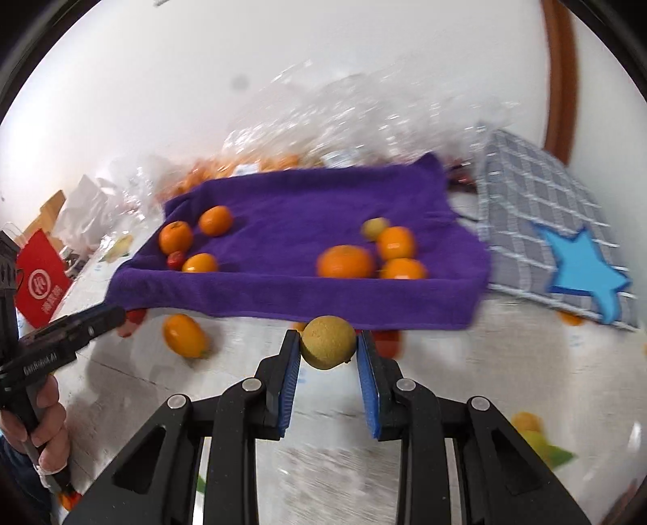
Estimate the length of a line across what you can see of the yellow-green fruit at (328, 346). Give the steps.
Real size ~ 2.5 cm
Opposite edges: (321, 316), (334, 367)
Apparent size = sqrt((334 - 321)**2 + (367 - 316)**2) = 53 px
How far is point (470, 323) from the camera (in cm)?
16.1
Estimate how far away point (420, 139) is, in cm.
30.2
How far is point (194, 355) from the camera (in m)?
0.164
